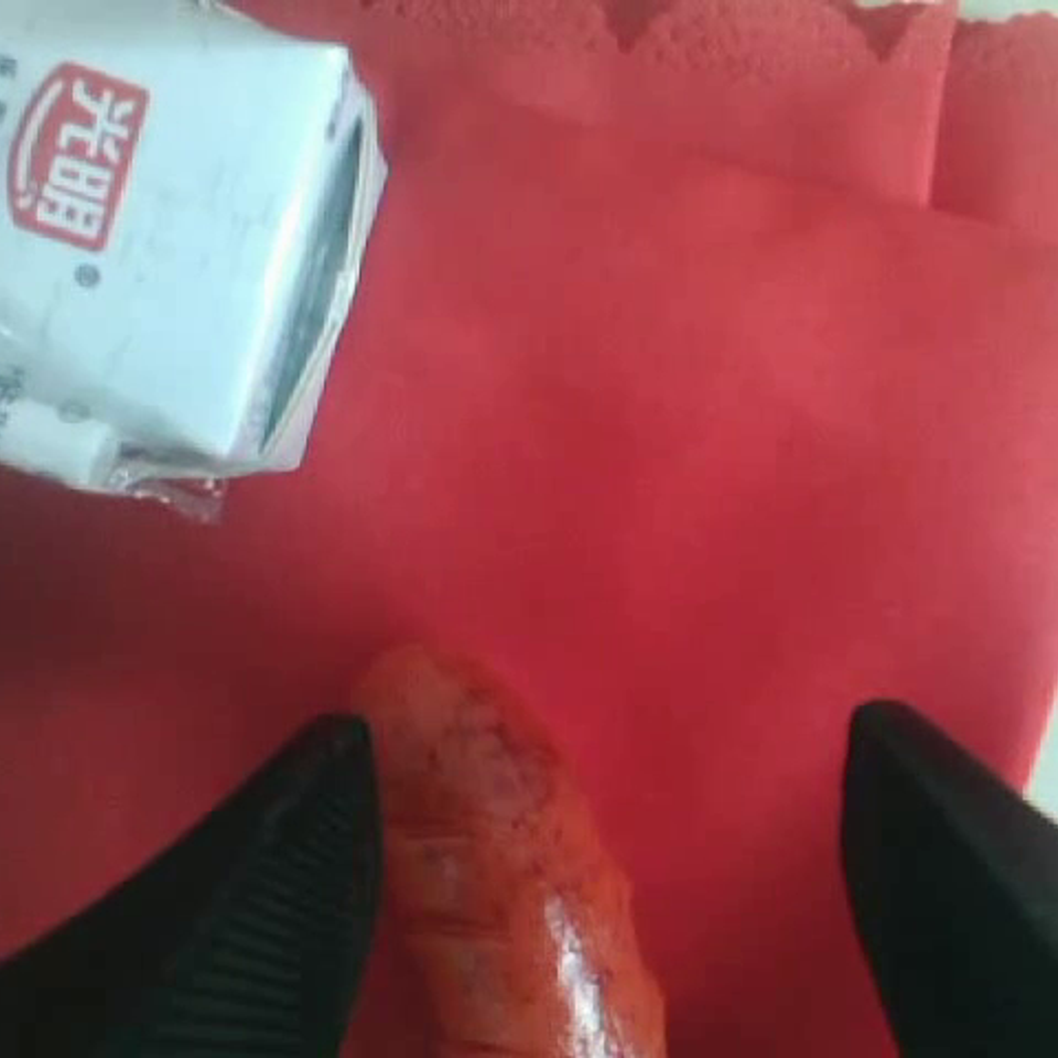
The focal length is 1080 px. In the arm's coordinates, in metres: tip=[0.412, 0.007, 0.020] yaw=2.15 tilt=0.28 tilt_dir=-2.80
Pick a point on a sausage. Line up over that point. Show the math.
Sausage: pixel (508, 893)
Where the gripper would land: (588, 714)
Offset right in the image ≈ -0.011 m
Offset up in the image ≈ -0.017 m
Image right, in the arm's axes = (cos(yaw), sin(yaw)) = (cos(2.15), sin(2.15)) = (-0.547, 0.837)
Image up, in the arm's axes = (-sin(yaw), cos(yaw)) = (-0.837, -0.547)
Move = offset right × image right + offset up × image up = -0.011 × (-0.547, 0.837) + (-0.017) × (-0.837, -0.547) = (0.020, 0.000) m
Goal = tip + move = (0.412, 0.007) + (0.020, 0.000) = (0.432, 0.007) m
Distance to move = √(0.020² + 0.000²) = 0.02000 m
Lined up before the move (within 0.02 m)? 0.02000 ≥ 0.02, so no
